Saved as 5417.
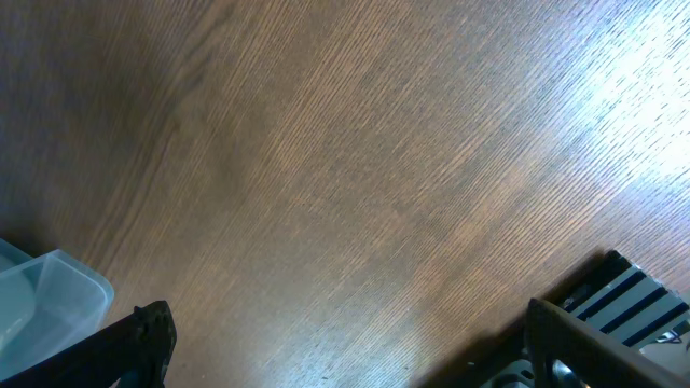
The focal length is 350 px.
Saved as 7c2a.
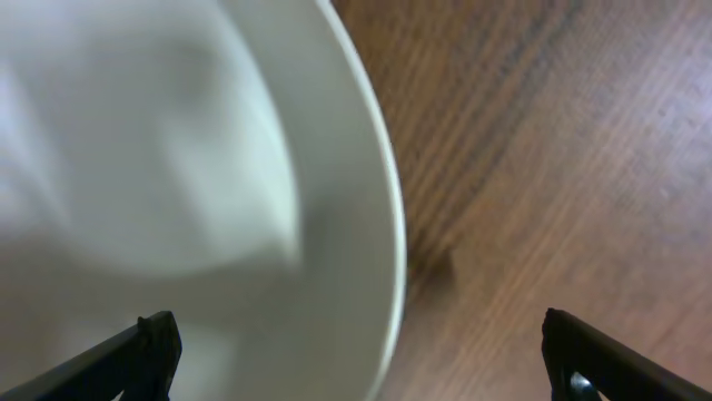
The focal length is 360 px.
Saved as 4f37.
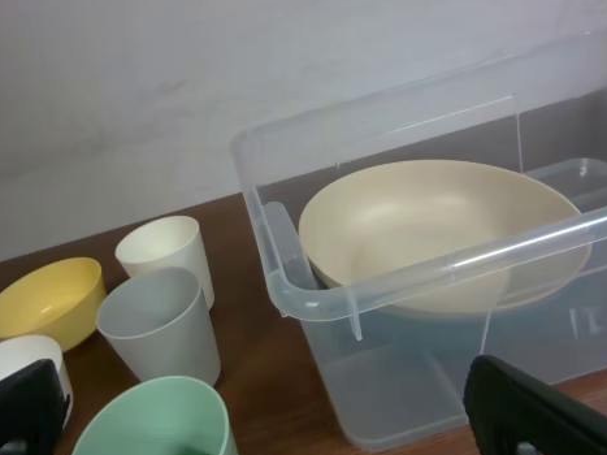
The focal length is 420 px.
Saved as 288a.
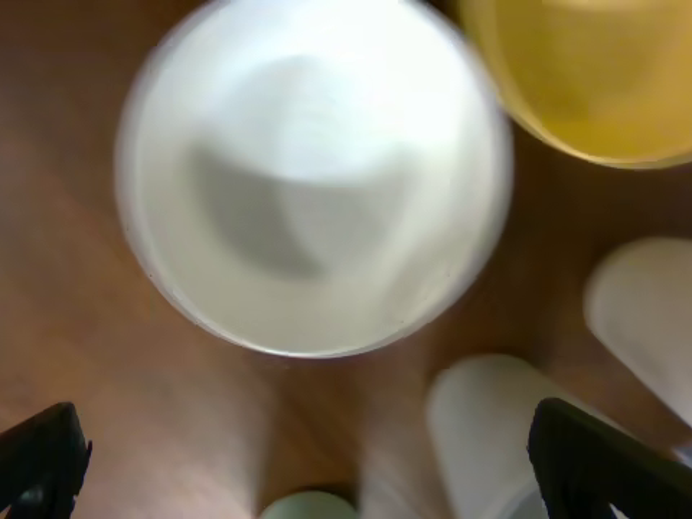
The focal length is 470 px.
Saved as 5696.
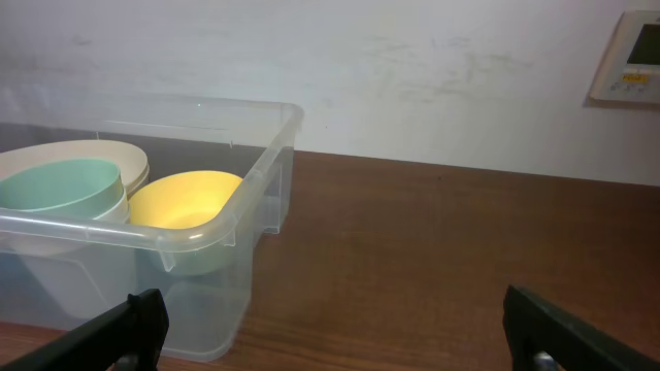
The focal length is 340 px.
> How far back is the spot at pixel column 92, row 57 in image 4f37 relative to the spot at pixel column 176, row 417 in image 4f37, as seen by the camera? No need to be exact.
Something like 283 millimeters.
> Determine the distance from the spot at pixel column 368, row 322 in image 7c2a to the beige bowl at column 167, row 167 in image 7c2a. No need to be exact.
Approximately 98 millimeters.
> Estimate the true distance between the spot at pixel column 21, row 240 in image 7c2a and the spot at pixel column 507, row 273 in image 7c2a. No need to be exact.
About 198 millimeters.
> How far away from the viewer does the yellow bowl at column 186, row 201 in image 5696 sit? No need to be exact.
Close to 382 millimeters.
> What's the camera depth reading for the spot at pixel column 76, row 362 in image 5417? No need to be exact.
That's 63 millimeters.
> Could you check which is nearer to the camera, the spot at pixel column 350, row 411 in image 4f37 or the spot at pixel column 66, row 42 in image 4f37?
The spot at pixel column 350, row 411 in image 4f37, by the look of it.
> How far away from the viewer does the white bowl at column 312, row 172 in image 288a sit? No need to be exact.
The depth is 194 millimeters.
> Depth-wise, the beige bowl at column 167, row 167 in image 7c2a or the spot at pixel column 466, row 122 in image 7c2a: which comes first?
The spot at pixel column 466, row 122 in image 7c2a, it seems.
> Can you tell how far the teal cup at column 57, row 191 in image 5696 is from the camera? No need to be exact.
Around 262 millimeters.
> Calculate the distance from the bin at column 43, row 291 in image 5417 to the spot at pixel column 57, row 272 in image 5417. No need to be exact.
Approximately 39 millimeters.
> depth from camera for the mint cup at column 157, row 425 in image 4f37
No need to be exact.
The camera is 226 millimeters from the mint cup at column 157, row 425 in image 4f37.
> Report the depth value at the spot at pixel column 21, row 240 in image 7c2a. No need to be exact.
Depth: 154 millimeters.
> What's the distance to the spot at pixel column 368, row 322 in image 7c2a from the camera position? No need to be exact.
95 millimeters, roughly.
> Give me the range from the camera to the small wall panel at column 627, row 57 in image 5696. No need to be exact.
It's 484 millimeters away.
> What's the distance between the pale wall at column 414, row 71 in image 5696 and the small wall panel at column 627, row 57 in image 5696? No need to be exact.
302 millimeters or so.
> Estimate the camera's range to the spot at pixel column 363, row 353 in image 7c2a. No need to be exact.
About 95 millimeters from the camera.
